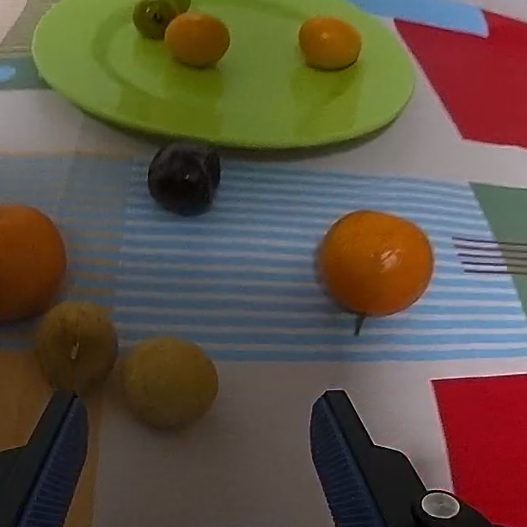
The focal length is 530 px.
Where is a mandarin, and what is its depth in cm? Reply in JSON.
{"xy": [376, 260], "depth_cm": 16.7}
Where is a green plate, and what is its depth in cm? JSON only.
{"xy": [258, 117], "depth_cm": 25.0}
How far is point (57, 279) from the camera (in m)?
0.170
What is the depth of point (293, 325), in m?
0.185
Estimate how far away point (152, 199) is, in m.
0.220
